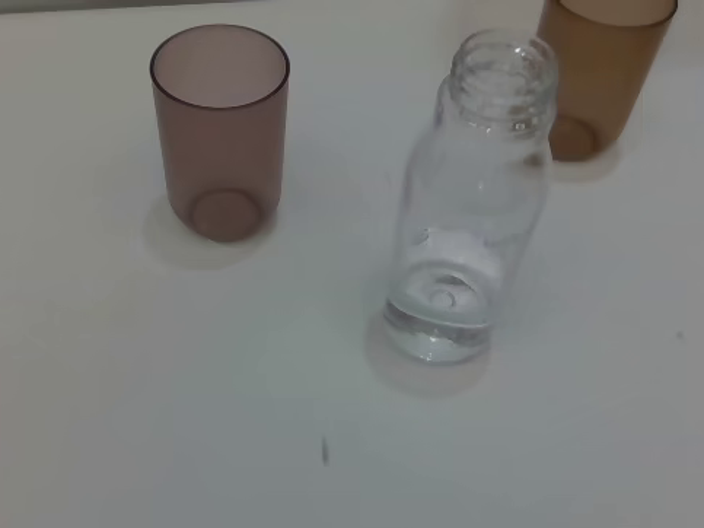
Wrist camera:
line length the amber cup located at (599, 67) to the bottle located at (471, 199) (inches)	6.6
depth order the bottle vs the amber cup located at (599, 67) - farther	amber cup
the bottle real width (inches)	2.3
